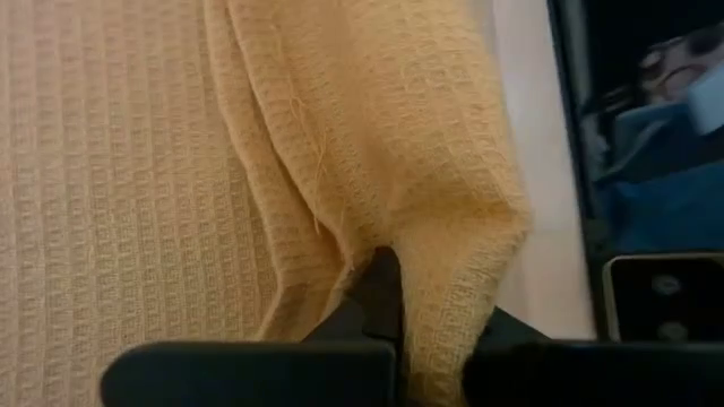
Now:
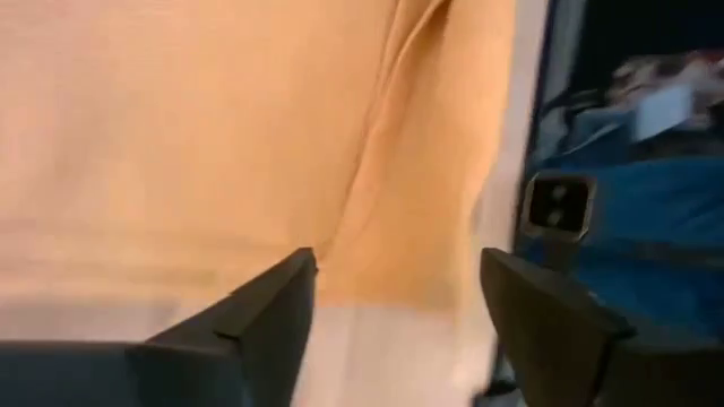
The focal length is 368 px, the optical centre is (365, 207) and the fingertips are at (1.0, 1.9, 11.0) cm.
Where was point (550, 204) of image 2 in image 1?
[652, 299]
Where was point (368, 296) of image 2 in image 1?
out of view
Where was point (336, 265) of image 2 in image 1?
out of view
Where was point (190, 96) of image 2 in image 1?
out of view
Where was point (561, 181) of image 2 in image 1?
[663, 263]
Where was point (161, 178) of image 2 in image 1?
out of view
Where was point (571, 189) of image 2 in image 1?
[687, 279]
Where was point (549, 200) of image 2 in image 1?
[650, 295]
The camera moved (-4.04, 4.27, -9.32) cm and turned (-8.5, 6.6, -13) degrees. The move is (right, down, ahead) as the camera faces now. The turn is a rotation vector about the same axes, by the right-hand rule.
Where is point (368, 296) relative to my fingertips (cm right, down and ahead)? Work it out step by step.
In image 1: out of view, so can't triangulate
Depth by eye ≈ 20.0 cm
Right of the camera = (x - centre x) · depth / focal length = (368 - 365) · 20.0 / 368 = 0.2 cm
Down from the camera = (y - centre y) · depth / focal length = (296 - 207) · 20.0 / 368 = 4.8 cm
Offset = (right, down, depth) - fingertips = (0.2, 4.8, 20.0) - (1.0, 1.9, 11.0) = (-0.8, 2.9, 9.0) cm
Between the fingers? no
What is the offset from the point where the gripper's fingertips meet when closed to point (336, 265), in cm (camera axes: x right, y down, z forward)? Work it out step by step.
In image 1: out of view, so can't triangulate
Depth by eye ≈ 18.6 cm
Right of the camera = (x - centre x) · depth / focal length = (336 - 365) · 18.6 / 368 = -1.5 cm
Down from the camera = (y - centre y) · depth / focal length = (265 - 207) · 18.6 / 368 = 2.9 cm
Offset = (right, down, depth) - fingertips = (-1.5, 2.9, 18.6) - (1.0, 1.9, 11.0) = (-2.5, 1.0, 7.6) cm
Between the fingers? no
